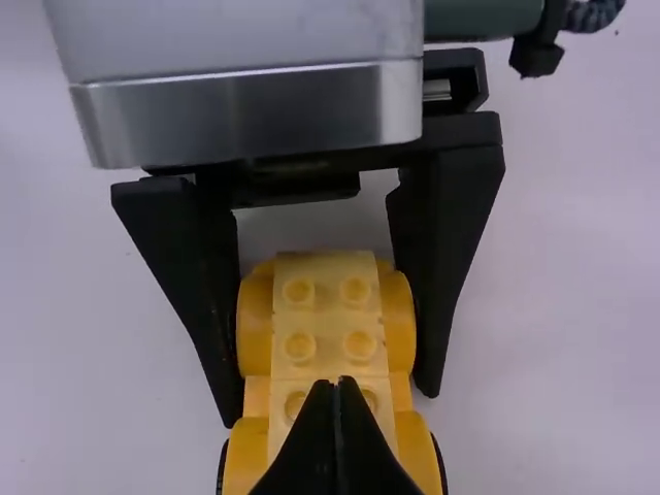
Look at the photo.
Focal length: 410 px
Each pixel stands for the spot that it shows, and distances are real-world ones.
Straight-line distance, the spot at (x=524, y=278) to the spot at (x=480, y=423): 0.064 meters.
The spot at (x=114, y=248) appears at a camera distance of 0.171 meters.
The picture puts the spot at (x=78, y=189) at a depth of 0.188 meters.
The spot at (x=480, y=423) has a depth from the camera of 0.138 meters.
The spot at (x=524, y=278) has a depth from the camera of 0.168 meters.
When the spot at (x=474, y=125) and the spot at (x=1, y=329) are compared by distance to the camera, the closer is the spot at (x=474, y=125).
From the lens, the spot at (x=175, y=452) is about 0.130 meters away.
